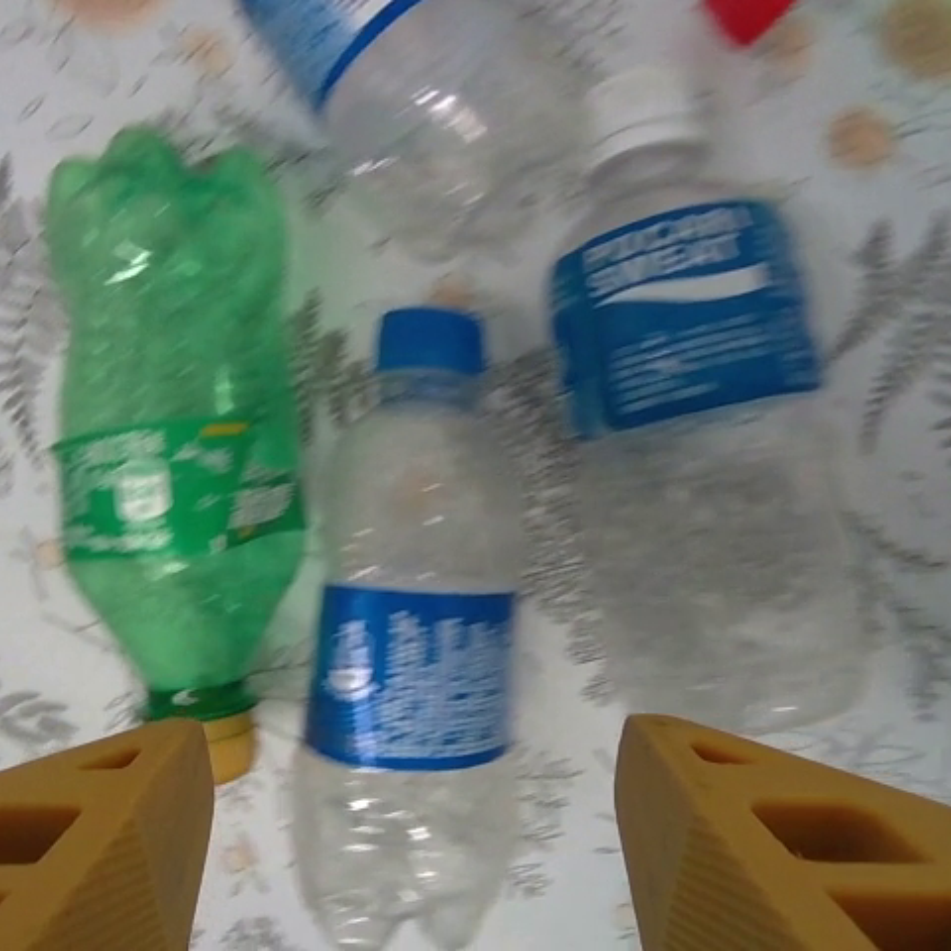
1. If I poke the right side of the green bottle @ column 171, row 417, as seen in the image, does it move closer to the blue cap @ column 430, row 341?
No
2. Someone told to hand over the right one of the green bottle @ column 171, row 417 and the blue cap @ column 430, row 341, as seen in this photo, gives the green bottle @ column 171, row 417. Was that wrong?
Yes
